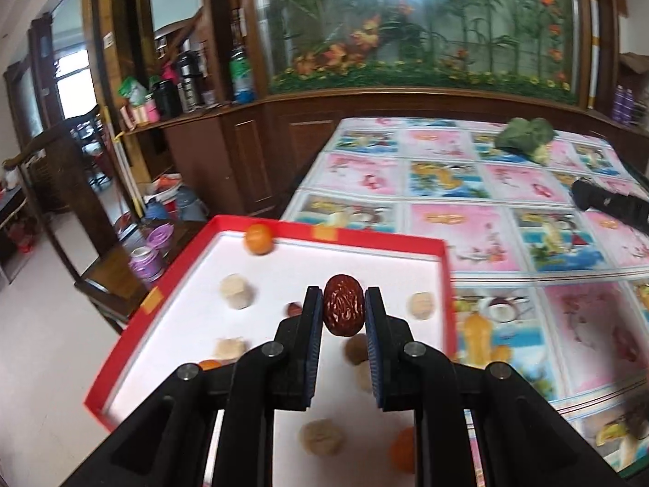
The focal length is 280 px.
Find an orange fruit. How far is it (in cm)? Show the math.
Pixel: (258, 238)
Opposite edges: (258, 223), (258, 255)
Span in the image = 255 − 223 = 32 px
Actual span ≈ 3.3 cm
Distance from the camera = focal length × actual span ÷ span in the image = 280 × 3.3 ÷ 32 = 28.9 cm
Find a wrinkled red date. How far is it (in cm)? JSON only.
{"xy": [343, 305], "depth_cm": 11.0}
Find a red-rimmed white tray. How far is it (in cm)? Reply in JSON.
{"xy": [360, 243], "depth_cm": 28.8}
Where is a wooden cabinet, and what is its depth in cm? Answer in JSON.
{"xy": [263, 141], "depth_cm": 145.2}
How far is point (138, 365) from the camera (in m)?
0.174
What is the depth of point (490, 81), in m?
1.155
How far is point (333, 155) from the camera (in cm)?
50.8
